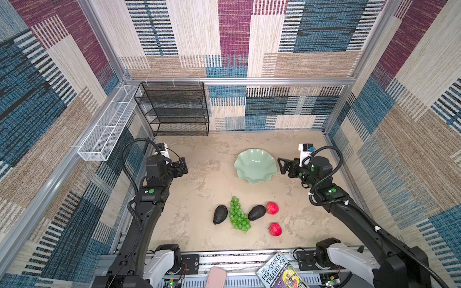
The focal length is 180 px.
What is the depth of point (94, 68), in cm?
76.5
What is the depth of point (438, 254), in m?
0.60
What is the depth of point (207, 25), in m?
0.77
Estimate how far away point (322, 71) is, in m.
0.95
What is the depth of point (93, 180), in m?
0.75
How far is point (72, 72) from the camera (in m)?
0.66
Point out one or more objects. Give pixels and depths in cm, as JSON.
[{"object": "pink phone", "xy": [217, 277], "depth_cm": 70.1}, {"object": "treehouse book", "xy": [278, 272], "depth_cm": 70.9}, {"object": "black wire shelf rack", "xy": [171, 108], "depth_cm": 112.5}]
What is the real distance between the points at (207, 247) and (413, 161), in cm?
87.1
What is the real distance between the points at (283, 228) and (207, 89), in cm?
82.0
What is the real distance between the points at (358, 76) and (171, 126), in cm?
112.1
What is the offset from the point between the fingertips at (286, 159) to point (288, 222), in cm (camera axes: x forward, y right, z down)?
3.9, 1.9, 29.7
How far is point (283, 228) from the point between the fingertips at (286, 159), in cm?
31.7
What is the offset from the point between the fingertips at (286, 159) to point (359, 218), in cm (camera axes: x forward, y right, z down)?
-32.0, 10.5, 14.5
